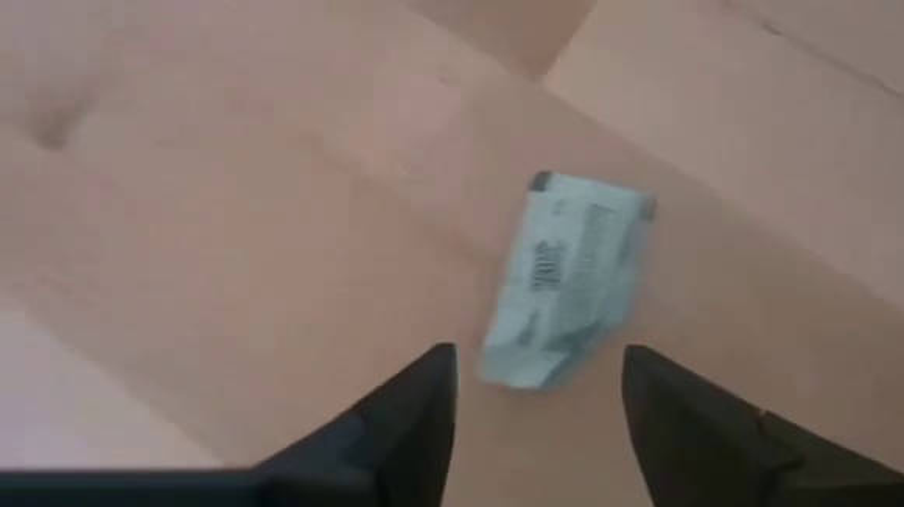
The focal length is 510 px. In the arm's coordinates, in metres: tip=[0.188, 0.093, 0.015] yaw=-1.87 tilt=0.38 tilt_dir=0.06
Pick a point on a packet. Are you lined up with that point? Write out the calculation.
Packet: pixel (564, 280)
Going straight down, the gripper lands at: (550, 347)
Gap right in the image ≈ 0.004 m
Gap up in the image ≈ 0.018 m
Image right, in the arm's axes = (cos(yaw), sin(yaw)) = (cos(-1.87), sin(-1.87)) = (-0.295, -0.956)
Image up, in the arm's axes = (-sin(yaw), cos(yaw)) = (0.956, -0.295)
Move = gap right × image right + gap up × image up = 0.004 × (-0.295, -0.956) + 0.018 × (0.956, -0.295) = (0.016, -0.009) m
Target = tip + move = (0.188, 0.093) + (0.016, -0.009) = (0.204, 0.084) m
Length of the move = √(0.016² + (-0.009)²) = 0.018 m
Lined up (within 0.02 m)? 0.018 < 0.02, so yes
